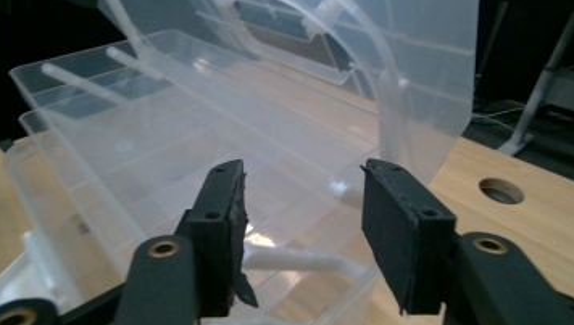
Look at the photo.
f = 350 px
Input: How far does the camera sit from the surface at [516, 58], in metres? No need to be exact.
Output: 1.88
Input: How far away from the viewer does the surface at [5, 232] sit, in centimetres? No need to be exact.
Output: 37
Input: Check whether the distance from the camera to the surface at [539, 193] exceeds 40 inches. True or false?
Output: false
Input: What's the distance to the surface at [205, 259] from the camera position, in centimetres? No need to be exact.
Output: 7
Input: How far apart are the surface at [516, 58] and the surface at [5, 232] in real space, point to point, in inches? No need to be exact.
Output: 88
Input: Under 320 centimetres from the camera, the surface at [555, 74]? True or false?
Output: true
